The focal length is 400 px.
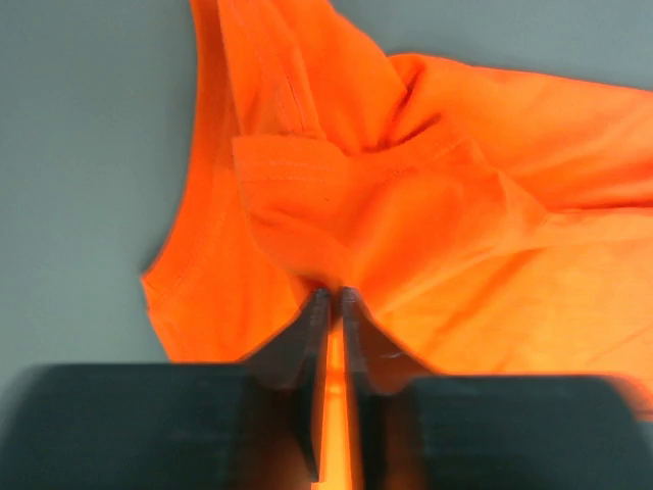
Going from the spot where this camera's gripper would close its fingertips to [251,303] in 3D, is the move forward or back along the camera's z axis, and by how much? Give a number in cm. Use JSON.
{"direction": "forward", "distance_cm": 11.6}

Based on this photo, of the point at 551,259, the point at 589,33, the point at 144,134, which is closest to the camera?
the point at 144,134

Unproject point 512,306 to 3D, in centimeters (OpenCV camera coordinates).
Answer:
(14.0, 4.7, 30.7)

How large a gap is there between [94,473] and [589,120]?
1.065ft

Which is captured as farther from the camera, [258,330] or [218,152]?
[258,330]

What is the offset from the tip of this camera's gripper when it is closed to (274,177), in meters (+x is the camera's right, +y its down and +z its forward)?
(-0.028, -0.051, 0.039)

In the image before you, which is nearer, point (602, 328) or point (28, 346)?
point (28, 346)

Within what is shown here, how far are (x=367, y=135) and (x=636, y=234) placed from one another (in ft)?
0.732

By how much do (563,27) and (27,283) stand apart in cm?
37.5

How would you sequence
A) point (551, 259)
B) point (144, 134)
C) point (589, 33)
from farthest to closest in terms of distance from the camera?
point (551, 259) → point (589, 33) → point (144, 134)

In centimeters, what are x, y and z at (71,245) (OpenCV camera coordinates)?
(-15.7, 0.0, 23.9)

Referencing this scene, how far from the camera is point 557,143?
0.268 m

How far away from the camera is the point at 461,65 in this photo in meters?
0.239

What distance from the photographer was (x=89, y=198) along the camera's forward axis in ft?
0.765

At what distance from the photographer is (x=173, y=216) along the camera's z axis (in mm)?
244

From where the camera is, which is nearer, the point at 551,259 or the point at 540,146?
the point at 540,146

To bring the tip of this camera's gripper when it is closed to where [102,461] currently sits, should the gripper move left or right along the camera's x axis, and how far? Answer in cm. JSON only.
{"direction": "left", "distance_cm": 1.8}

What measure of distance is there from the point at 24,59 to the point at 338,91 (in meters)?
0.167

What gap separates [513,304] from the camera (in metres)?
0.306

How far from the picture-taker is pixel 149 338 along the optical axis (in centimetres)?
26.5

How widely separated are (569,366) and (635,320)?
0.223 ft

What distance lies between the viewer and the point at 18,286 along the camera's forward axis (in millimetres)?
241

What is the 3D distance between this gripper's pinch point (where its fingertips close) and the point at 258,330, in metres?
0.138

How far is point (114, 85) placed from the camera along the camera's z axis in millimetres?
219

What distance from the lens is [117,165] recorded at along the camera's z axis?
0.231 meters

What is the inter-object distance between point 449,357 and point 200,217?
21.2 centimetres

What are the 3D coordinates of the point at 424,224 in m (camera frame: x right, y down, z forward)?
(0.055, -0.013, 0.234)
